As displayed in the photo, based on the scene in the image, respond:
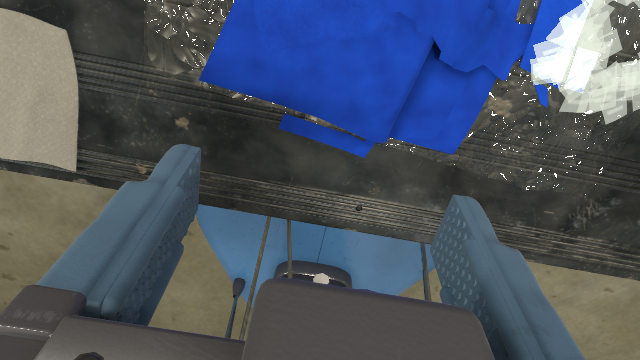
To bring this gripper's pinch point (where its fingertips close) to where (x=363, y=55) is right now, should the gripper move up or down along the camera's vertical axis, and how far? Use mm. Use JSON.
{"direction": "up", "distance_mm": 112}

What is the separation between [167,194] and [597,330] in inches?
65.11

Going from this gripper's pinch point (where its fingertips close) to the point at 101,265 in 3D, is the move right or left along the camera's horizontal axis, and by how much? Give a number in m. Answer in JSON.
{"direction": "left", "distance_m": 0.050}

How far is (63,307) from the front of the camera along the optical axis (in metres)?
0.078

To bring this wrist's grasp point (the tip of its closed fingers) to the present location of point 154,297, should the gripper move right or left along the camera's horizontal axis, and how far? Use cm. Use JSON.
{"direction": "left", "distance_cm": 4.8}

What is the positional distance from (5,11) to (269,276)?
2.289 ft

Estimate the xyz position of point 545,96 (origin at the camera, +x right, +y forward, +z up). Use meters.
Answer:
(0.196, 0.353, 0.073)

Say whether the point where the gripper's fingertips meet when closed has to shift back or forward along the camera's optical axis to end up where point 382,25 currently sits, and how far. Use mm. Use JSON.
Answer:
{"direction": "forward", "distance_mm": 166}

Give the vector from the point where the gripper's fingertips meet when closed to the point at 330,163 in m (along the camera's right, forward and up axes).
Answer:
(0.009, 0.235, 0.024)

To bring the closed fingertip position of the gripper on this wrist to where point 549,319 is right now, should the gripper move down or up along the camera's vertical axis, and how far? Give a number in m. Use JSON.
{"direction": "down", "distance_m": 0.027}

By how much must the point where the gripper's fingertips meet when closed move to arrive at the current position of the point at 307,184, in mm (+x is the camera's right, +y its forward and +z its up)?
(-14, 247, 4)

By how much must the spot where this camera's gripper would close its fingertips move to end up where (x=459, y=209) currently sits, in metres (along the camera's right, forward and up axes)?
(0.049, -0.012, -0.002)

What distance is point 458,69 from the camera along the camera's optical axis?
33.3cm

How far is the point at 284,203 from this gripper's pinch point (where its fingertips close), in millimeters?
263

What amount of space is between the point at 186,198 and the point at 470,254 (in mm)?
95

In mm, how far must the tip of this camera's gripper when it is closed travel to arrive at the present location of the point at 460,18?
223

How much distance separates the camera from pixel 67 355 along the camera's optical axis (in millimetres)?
62

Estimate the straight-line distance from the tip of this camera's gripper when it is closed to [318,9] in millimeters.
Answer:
218

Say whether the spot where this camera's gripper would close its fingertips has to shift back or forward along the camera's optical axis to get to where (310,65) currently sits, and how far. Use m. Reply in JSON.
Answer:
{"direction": "forward", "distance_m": 0.187}

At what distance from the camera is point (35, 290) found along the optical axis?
8.0 centimetres
